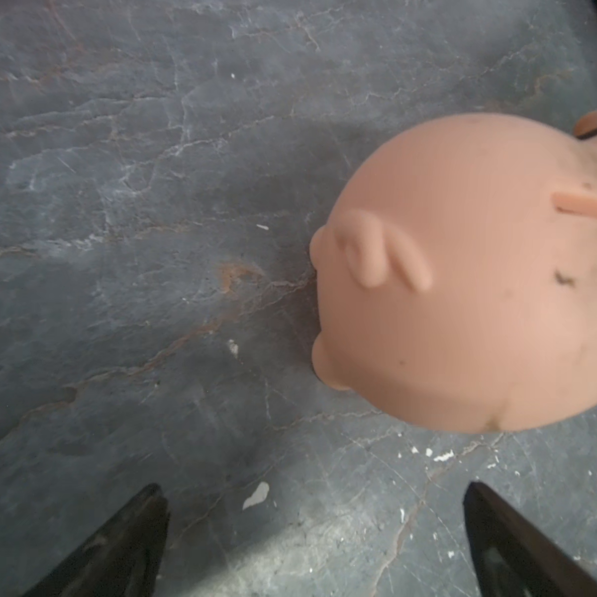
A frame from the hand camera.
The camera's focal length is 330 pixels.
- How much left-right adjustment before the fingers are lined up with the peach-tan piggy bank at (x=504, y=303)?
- right 1.7 inches
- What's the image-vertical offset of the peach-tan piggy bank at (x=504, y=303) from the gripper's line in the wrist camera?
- up 2.1 inches
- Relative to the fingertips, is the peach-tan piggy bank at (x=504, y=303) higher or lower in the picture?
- higher
